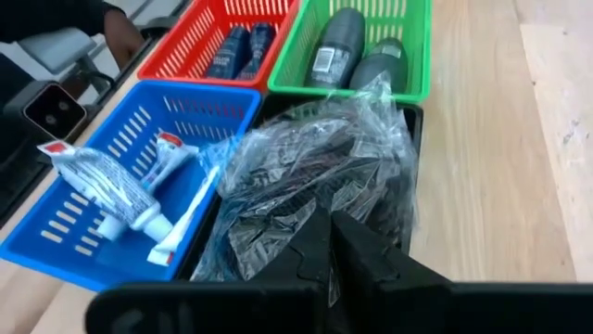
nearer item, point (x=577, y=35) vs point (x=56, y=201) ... point (x=56, y=201)
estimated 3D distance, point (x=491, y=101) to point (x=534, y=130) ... 0.04 m
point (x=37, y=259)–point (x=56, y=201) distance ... 0.04 m
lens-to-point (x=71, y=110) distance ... 0.29 m
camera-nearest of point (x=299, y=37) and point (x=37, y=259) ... point (x=37, y=259)
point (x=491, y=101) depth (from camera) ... 0.26 m
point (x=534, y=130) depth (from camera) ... 0.24 m
